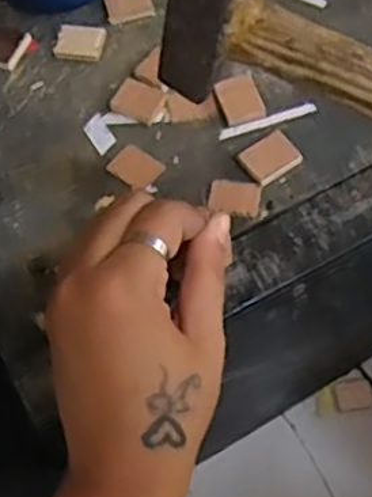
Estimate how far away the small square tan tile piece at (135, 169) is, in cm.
37.5
